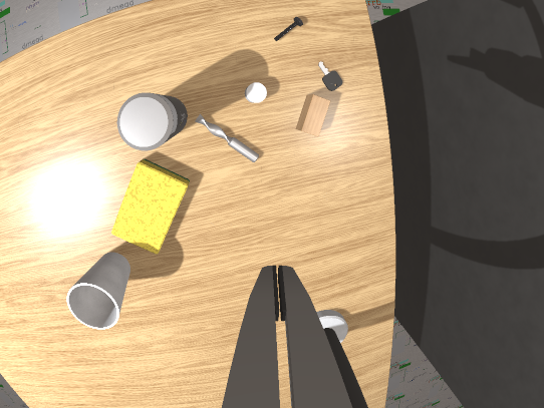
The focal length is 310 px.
**What's the depth to the cap at <255, 92>?**
0.362 meters

**Between the key at <330, 78> and the can at <151, 120>, which is at greater depth?**
the key

**How much distance separates the camera from the bolt at <289, 28>?**
0.357 meters

**I'm trying to tell which is farther from the camera, pixel <473, 33> or the cup at <95, 300>.**
pixel <473, 33>

